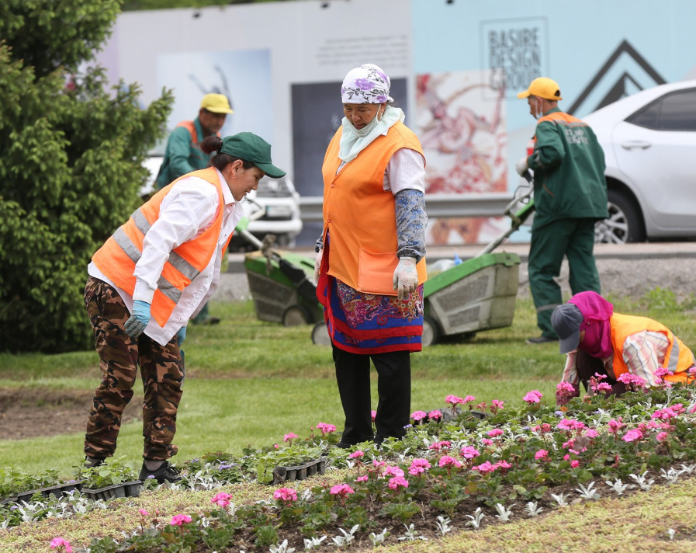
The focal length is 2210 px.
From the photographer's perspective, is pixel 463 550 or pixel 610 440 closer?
pixel 463 550

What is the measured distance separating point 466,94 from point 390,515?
27.0 metres

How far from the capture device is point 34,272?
19298mm

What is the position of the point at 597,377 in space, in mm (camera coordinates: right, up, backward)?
(1303, -530, -11564)

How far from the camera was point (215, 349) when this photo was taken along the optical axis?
19213 mm

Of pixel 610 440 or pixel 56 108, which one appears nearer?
pixel 610 440

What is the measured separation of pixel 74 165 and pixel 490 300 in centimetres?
435

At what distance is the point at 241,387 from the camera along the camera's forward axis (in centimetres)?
1677

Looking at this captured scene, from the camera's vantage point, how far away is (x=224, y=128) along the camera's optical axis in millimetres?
36849

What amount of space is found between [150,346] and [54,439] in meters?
4.31

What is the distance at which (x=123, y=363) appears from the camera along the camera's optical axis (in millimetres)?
10235

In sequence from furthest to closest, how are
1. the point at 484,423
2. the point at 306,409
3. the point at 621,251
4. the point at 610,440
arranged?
1. the point at 621,251
2. the point at 306,409
3. the point at 484,423
4. the point at 610,440

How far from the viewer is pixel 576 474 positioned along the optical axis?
8.35 m

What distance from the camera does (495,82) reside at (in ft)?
113

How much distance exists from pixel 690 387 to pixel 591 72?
74.6 feet

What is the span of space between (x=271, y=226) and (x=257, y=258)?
1303cm

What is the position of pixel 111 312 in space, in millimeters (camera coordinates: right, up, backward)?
(-1085, -165, -10148)

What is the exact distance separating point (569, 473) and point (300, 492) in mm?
1124

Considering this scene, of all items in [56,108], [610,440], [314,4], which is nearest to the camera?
[610,440]

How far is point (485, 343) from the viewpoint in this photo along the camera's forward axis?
1870cm

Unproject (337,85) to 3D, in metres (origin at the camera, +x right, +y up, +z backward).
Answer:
(-0.16, 3.12, -36.02)

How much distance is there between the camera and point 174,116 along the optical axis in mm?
37822
